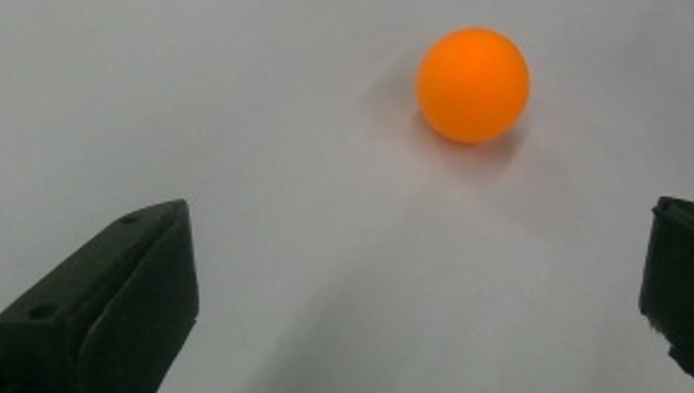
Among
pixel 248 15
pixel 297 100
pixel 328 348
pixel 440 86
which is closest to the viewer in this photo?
pixel 328 348

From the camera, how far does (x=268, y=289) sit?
155mm

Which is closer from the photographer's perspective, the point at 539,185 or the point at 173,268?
the point at 173,268

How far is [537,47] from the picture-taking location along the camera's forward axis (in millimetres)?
238

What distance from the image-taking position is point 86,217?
0.162 m

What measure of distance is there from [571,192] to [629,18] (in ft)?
0.430

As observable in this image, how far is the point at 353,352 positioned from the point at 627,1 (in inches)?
9.55

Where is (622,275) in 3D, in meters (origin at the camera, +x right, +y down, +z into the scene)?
(0.091, 0.026, 0.171)

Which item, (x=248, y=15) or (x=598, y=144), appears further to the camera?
(x=248, y=15)

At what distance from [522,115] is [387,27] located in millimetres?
72

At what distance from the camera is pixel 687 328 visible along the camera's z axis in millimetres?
74

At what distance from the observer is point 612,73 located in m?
0.233

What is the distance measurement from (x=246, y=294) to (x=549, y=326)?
91 millimetres

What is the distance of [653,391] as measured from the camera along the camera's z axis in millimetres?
149

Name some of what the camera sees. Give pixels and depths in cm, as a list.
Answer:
- ball (471, 86): 17.0 cm

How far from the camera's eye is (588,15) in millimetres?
259

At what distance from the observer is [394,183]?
0.599 feet

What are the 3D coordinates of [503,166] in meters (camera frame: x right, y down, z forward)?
(0.058, -0.011, 0.193)
